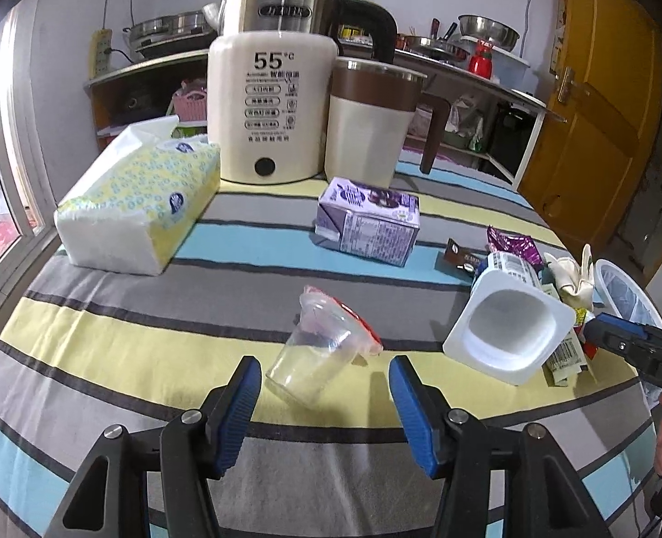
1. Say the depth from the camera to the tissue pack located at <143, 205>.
Around 14.4 centimeters
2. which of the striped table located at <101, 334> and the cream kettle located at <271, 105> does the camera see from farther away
The cream kettle
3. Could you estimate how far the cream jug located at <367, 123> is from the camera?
Around 23.0 centimeters
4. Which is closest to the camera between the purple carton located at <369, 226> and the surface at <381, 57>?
The purple carton located at <369, 226>
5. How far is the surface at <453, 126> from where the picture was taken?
Around 102.9 centimeters
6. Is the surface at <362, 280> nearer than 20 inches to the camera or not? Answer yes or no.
Yes
